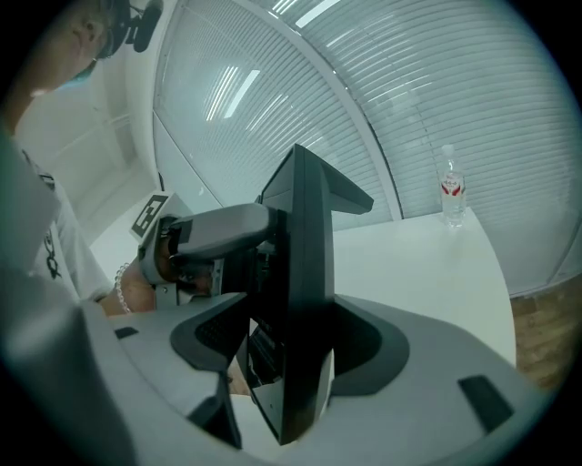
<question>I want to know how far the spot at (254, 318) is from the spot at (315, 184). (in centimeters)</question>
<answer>13.1 cm.</answer>
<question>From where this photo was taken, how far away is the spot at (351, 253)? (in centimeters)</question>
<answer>46.6 cm.</answer>
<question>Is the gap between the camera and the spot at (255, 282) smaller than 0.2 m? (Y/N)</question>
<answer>Y.</answer>
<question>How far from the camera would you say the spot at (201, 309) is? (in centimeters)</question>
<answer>6.7 cm.</answer>
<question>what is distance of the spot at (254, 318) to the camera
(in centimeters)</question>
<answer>11.4 cm.</answer>
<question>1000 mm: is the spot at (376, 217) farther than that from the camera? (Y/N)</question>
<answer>N.</answer>
